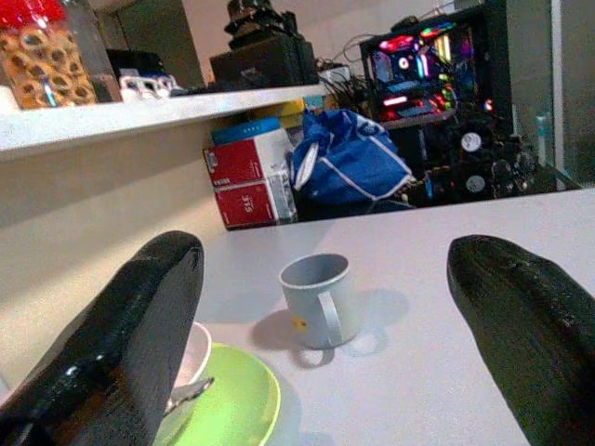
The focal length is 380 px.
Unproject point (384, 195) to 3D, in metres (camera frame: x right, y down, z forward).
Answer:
(0.195, -0.053, 0.850)

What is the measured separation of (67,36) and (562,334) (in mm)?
635

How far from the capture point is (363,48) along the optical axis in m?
1.17

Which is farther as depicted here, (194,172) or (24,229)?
(194,172)

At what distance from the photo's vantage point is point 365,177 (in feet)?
2.79

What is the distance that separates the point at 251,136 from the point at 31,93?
1.544ft

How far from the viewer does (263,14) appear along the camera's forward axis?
1021 millimetres

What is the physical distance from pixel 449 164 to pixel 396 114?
316mm

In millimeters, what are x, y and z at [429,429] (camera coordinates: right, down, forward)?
(97, 155, 277)

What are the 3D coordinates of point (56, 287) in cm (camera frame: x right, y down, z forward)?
(-37.1, 10.5, 57.5)

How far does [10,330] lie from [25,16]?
41.5 cm

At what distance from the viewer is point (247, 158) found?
2.899 feet

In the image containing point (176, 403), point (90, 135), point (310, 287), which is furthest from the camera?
point (90, 135)

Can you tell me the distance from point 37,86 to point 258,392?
47.9cm

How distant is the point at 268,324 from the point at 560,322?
426mm

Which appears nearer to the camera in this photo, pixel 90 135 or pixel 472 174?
pixel 90 135

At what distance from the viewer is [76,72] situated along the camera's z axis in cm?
52.2

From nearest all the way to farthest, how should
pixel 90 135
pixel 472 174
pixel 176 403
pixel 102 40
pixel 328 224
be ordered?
pixel 176 403, pixel 90 135, pixel 102 40, pixel 328 224, pixel 472 174

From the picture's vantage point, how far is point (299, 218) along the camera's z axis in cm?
90.7

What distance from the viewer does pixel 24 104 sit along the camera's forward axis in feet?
1.61

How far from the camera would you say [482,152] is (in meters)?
0.91

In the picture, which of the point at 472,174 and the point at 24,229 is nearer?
the point at 24,229

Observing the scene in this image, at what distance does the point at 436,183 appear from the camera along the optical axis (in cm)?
98.2
